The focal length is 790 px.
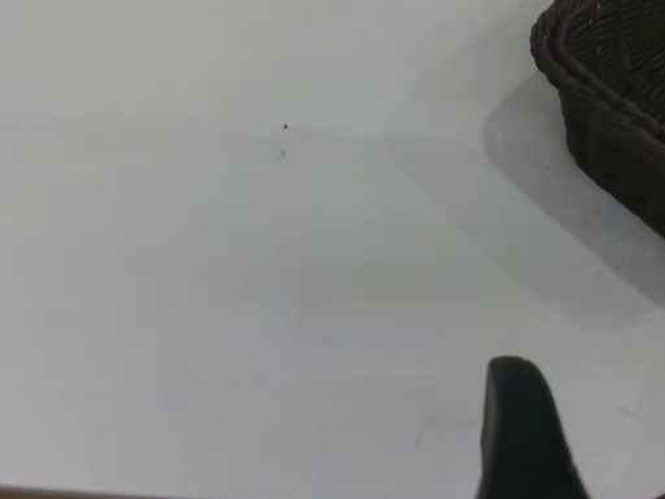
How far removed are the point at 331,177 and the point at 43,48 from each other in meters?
0.223

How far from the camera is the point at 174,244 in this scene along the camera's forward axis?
478 mm

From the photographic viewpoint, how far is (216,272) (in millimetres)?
469

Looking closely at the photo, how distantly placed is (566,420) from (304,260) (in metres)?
0.171

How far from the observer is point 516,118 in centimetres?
50.8

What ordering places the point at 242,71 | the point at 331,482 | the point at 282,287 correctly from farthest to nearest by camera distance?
the point at 242,71
the point at 282,287
the point at 331,482

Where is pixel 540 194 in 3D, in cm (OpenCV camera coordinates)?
(12.8, -3.4, 48.3)

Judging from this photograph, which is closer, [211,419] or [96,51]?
[211,419]

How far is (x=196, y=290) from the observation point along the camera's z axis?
1.524 feet

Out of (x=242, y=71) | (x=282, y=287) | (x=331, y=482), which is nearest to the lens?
(x=331, y=482)

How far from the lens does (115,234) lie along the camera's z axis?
483mm

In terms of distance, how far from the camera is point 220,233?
480 millimetres

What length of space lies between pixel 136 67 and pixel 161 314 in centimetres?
18.1

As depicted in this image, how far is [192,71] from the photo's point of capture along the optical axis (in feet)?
1.756

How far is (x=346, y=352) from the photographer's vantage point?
0.444 meters

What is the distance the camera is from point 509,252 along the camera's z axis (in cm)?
46.6

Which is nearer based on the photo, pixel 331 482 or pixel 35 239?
pixel 331 482

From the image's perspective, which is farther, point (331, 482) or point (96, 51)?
point (96, 51)

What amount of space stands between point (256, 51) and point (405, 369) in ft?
0.803

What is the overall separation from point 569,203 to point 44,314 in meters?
0.316

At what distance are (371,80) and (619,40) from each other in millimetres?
156

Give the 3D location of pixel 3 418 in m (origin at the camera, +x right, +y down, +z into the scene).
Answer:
(-0.176, 0.090, 0.437)

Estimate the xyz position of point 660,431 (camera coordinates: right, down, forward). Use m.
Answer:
(0.173, 0.096, 0.416)
